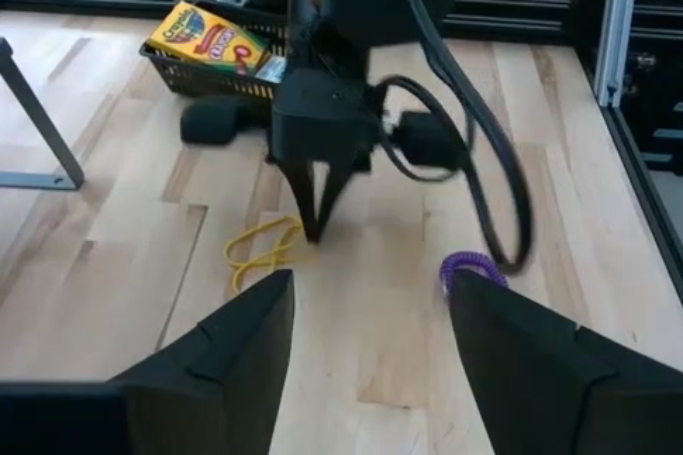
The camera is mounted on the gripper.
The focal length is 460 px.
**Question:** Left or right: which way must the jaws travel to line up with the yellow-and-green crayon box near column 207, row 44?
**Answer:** Confirmed: left.

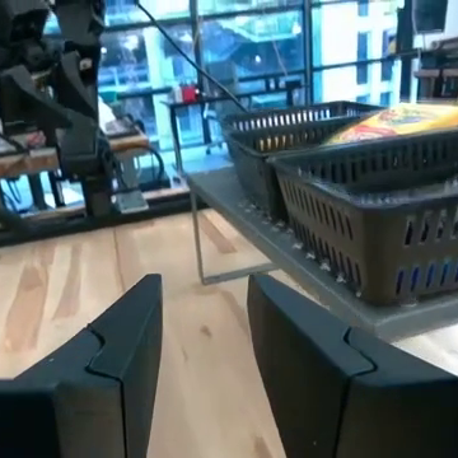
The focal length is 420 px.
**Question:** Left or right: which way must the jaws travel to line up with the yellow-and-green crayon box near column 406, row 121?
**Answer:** Confirmed: right.

